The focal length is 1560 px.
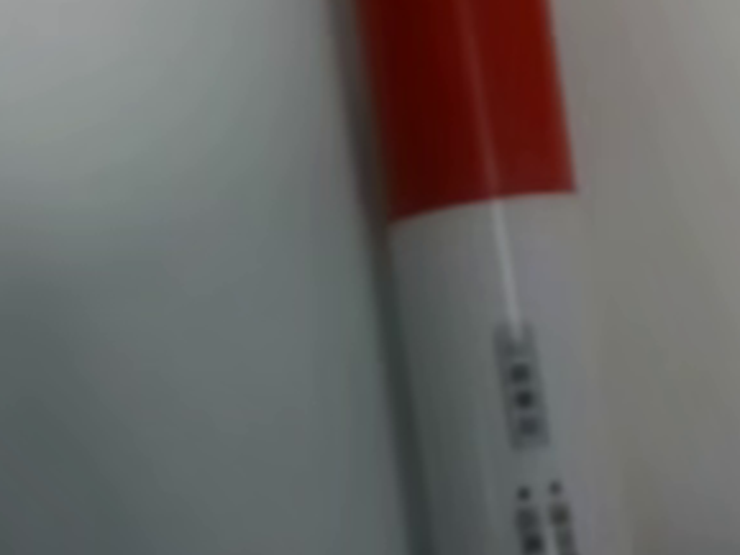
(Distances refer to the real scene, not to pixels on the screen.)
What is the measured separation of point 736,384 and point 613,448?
0.068 feet

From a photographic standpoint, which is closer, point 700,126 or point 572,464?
point 572,464

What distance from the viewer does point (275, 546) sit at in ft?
0.42

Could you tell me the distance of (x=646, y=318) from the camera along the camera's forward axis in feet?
0.45

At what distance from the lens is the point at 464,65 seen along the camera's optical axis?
4.73 inches

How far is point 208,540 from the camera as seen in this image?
12.8cm

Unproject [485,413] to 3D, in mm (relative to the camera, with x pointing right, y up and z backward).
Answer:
(9, -10, -118)

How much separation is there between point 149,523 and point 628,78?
56mm

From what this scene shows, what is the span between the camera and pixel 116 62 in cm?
13.0

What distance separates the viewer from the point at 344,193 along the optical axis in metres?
0.13

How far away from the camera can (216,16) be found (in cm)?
13.2

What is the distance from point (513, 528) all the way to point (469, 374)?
0.039ft

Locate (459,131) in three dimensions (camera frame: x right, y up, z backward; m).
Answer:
(0.007, 0.011, -0.120)

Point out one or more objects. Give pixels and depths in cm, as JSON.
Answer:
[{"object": "pen", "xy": [505, 374], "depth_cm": 11.8}]

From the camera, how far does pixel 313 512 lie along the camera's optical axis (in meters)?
0.13

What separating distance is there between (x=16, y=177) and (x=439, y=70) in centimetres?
3.6
